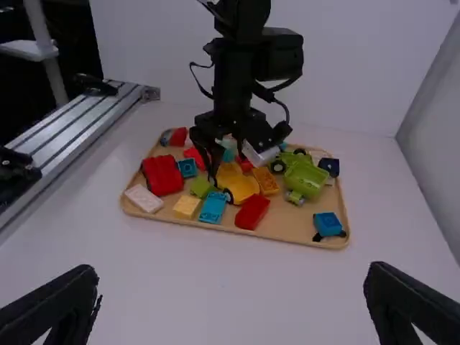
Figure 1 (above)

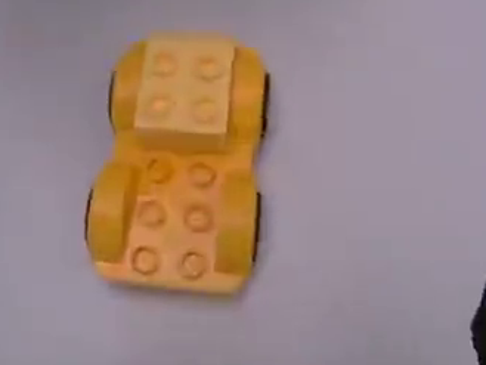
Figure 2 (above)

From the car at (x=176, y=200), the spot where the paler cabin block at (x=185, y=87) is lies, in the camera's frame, 0.003 metres to the right, 0.039 metres up and 0.002 metres forward.
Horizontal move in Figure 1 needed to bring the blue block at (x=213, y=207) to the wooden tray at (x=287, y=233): right.
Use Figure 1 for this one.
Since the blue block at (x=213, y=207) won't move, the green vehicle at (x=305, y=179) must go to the left in the image to meet it.
